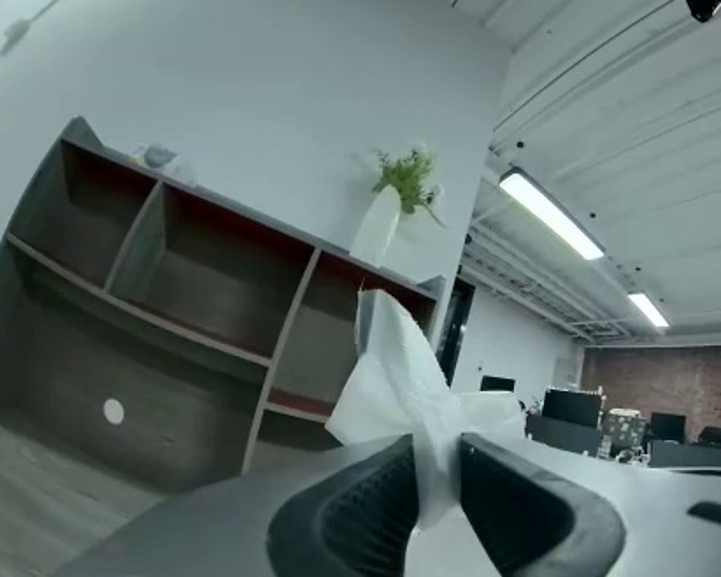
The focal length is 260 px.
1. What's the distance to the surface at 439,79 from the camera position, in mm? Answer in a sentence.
Seen from the camera, the surface at 439,79 lies at a depth of 823 mm.
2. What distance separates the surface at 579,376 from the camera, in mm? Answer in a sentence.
The z-distance from the camera to the surface at 579,376 is 3687 mm.
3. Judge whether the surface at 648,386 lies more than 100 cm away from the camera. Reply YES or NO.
YES
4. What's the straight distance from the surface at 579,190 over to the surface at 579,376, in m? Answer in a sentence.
The actual distance between the surface at 579,190 and the surface at 579,376 is close to 4.019 m.
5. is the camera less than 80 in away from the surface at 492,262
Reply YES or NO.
NO
